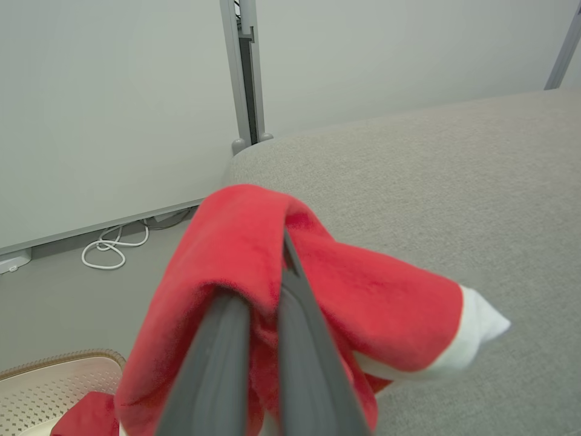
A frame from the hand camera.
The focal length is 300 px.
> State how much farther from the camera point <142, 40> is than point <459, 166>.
0.199 m, approximately.
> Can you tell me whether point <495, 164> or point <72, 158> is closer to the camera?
Point <495, 164>, I think.
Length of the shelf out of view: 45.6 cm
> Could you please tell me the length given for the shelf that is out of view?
The shelf's given length is 45.6 cm.
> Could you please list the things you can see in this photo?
In view are a red cloth item with white parts, grey gripper fingers, a perforated beige basket, a white cable, a grey textured surface and pale panels.
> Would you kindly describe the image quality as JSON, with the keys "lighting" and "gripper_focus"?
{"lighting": "even", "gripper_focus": "blurry"}
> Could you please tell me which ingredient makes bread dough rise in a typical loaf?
Yeast typically makes bread dough rise.
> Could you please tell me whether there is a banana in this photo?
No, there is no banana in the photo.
